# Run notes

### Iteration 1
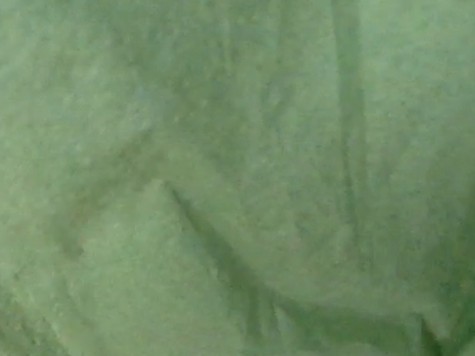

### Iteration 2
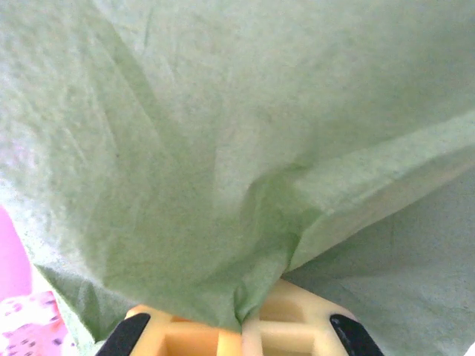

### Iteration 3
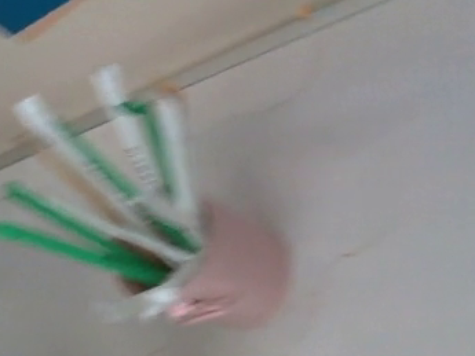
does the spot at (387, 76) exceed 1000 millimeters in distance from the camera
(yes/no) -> no
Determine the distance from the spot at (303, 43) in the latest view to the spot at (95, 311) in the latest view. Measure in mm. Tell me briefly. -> Straight line: 346 millimeters.
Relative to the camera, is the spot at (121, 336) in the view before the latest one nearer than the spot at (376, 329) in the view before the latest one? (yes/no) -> yes
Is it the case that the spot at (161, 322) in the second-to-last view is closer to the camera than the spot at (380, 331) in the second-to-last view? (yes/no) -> yes
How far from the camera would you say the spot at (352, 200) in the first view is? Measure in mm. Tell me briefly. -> Looks like 66 millimeters.
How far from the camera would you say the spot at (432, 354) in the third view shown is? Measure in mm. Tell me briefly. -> 362 millimeters.
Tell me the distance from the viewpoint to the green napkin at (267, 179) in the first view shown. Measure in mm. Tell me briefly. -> Its depth is about 68 millimeters.
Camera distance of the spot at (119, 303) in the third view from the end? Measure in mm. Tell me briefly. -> 73 millimeters, roughly.
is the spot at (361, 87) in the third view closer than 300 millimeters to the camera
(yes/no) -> no
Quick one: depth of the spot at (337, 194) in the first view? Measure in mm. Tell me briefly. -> Around 66 millimeters.
